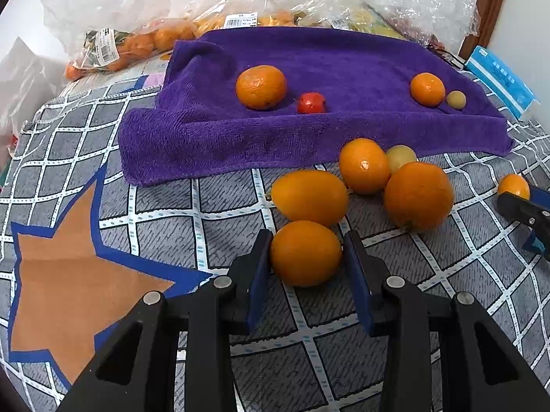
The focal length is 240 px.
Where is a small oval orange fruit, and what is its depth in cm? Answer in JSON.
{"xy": [306, 252], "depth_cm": 9.7}
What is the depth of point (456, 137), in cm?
18.9
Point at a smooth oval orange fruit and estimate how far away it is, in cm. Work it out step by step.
Pixel: (362, 163)
Edges: (352, 140), (375, 191)
Size in the image = √((375 - 352)² + (191 - 140)²) = 56 px
Actual size ≈ 3.5 cm
Distance = focal length × actual size / size in the image = 240 × 3.5 / 56 = 15.0 cm
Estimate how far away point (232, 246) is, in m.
0.116
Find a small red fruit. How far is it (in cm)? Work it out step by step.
Pixel: (311, 103)
Edges: (298, 103), (325, 103)
Size in the image = 325 - 298 = 27 px
Actual size ≈ 2.1 cm
Distance = focal length × actual size / size in the image = 240 × 2.1 / 27 = 18.7 cm
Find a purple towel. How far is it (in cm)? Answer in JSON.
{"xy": [198, 131], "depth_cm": 12.2}
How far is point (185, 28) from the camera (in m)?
0.300
